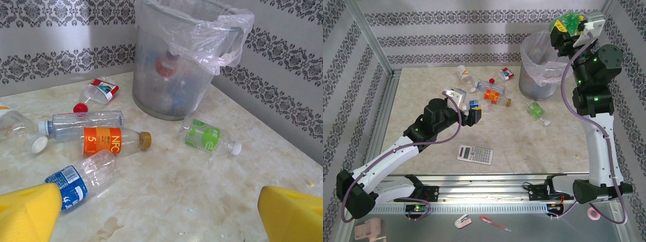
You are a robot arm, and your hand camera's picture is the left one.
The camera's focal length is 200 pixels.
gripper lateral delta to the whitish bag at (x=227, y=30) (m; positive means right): +0.13
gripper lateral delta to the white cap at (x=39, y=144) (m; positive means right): -0.24
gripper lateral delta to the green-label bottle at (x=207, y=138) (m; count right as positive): +0.12
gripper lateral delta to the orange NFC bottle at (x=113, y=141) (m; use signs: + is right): -0.10
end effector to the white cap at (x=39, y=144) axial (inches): 10
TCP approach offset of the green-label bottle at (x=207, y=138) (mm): 353
